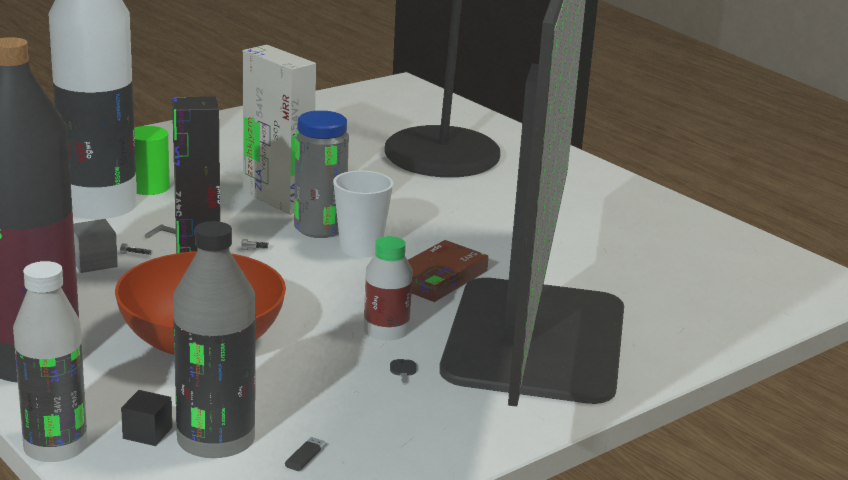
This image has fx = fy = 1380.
Q1. Would you say the cup at (361, 210) is wider than 0.1 metres? Answer yes or no.
A1. No

Q2. The cup at (361, 210): how long (m)?
A2. 0.10 metres

Q3. depth of the box at (273, 121)
[m]
A3. 1.61 metres

Q4. What's the length of the vector from the plug at (304, 454) to the box at (273, 121) (m)?
A4. 0.55 metres

